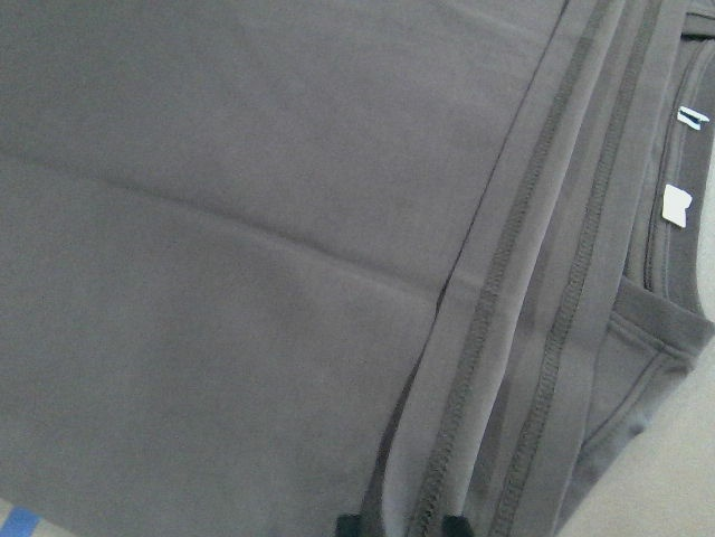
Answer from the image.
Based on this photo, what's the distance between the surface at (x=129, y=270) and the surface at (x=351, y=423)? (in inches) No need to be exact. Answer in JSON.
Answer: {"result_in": 4}
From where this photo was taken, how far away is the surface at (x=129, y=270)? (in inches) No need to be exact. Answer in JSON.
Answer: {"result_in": 8}
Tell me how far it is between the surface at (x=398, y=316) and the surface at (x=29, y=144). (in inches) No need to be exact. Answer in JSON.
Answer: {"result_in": 7}
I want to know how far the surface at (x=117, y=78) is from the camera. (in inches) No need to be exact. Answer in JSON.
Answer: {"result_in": 9}
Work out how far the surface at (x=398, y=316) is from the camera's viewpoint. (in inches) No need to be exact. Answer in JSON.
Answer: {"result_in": 8}
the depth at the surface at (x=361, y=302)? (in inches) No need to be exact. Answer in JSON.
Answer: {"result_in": 8}
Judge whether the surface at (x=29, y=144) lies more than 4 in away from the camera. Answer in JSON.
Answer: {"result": true}
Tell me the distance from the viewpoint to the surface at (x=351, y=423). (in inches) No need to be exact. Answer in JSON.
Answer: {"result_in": 8}
